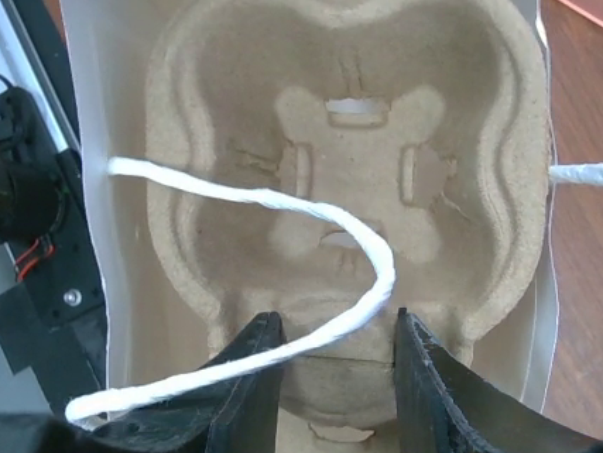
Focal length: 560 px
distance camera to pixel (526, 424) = 7.4 centimetres
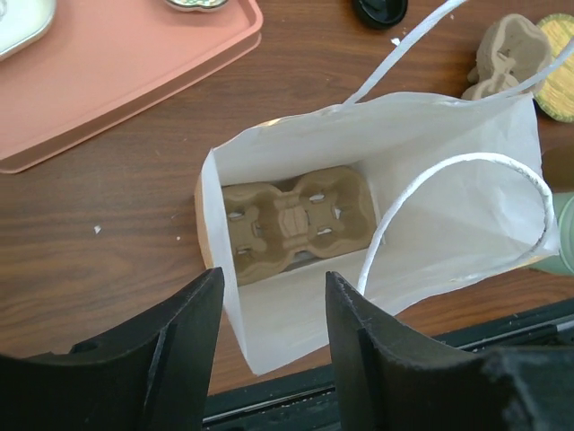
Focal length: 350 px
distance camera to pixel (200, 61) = 39.1 centimetres
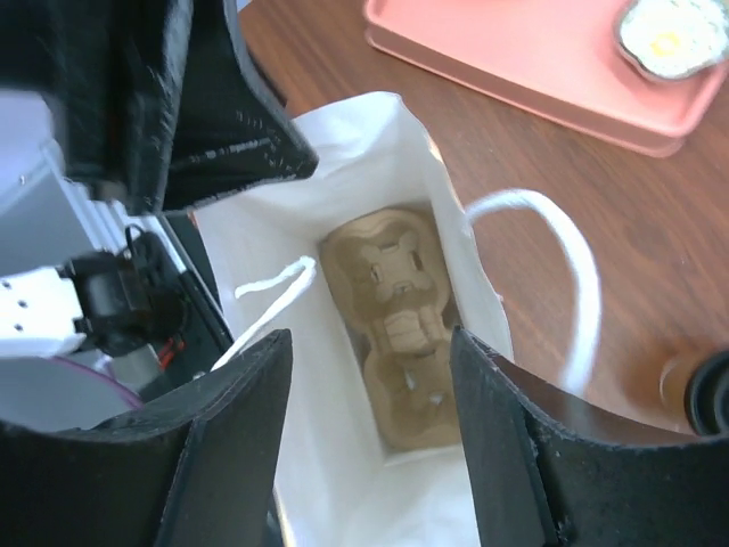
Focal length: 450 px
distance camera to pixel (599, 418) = 7.8 centimetres
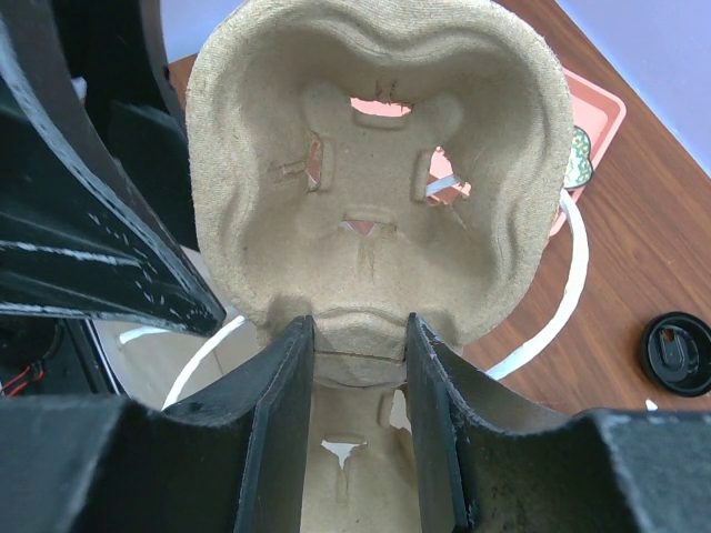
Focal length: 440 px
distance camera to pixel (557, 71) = 11.3 centimetres
